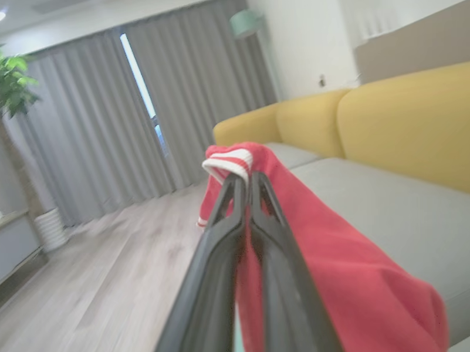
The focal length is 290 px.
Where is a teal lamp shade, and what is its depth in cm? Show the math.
Position in the image: (246, 20)
Endpoints: (231, 28), (260, 18)
Size in the image = √((260 − 231)² + (28 − 18)²) = 31 px
Physical size ≈ 31.1 cm
Depth = focal length × physical size / size in the image = 290 × 31.1 / 31 = 290.9 cm
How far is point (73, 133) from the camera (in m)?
3.37
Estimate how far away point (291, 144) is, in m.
2.49
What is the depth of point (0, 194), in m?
2.60
